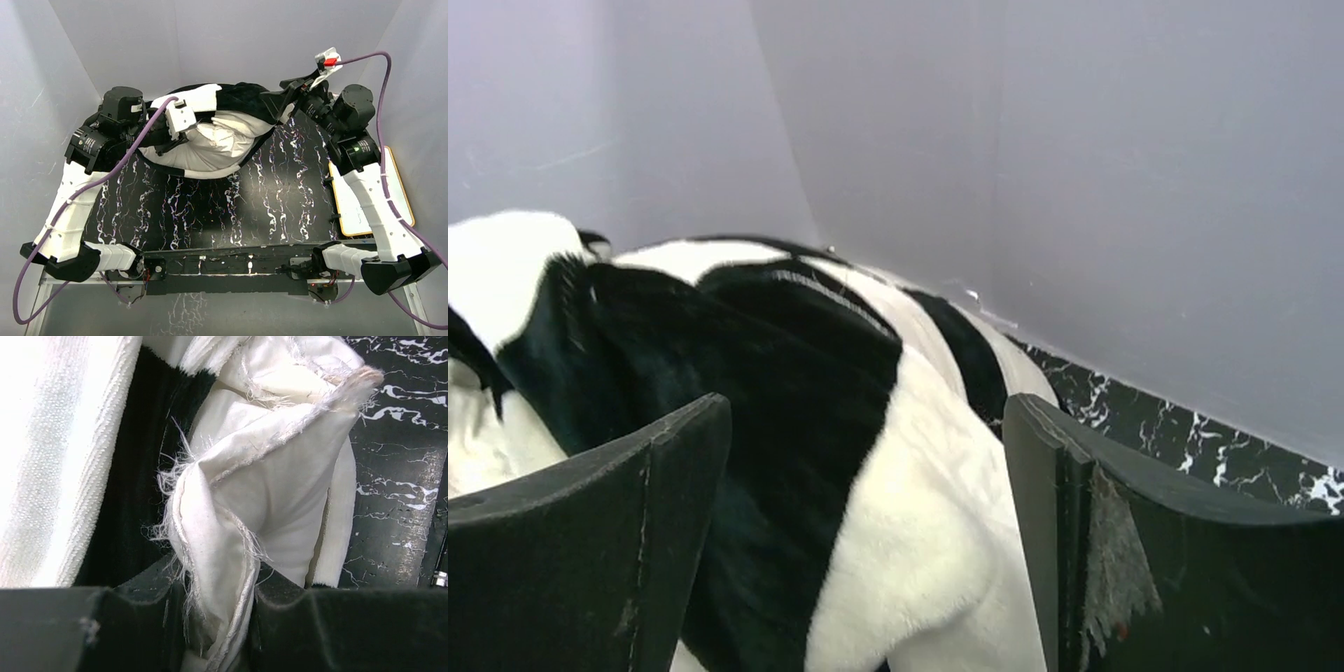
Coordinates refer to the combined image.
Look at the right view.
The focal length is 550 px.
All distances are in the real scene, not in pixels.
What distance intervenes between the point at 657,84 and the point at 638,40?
54 mm

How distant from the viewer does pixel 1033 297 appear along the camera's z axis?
0.752 meters

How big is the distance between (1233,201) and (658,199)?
2.392 feet

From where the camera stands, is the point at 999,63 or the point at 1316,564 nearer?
the point at 1316,564

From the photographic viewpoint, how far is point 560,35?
637 millimetres

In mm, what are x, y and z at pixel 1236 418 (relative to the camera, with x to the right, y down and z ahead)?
(396, 89, 636)

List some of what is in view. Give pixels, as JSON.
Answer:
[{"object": "pillowcase", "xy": [799, 380]}]

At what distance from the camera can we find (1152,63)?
49.0cm

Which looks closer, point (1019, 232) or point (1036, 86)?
point (1036, 86)

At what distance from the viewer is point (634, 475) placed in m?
0.093

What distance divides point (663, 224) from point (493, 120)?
0.790 ft

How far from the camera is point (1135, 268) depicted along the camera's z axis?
24.30 inches

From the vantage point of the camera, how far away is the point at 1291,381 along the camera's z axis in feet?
1.863

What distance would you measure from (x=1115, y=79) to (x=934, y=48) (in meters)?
0.219

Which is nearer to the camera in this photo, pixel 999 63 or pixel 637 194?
pixel 999 63

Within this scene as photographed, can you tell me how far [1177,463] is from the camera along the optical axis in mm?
616

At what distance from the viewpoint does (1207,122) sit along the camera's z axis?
48.6cm

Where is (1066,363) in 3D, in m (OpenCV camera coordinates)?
(0.230, 0.030, 0.749)
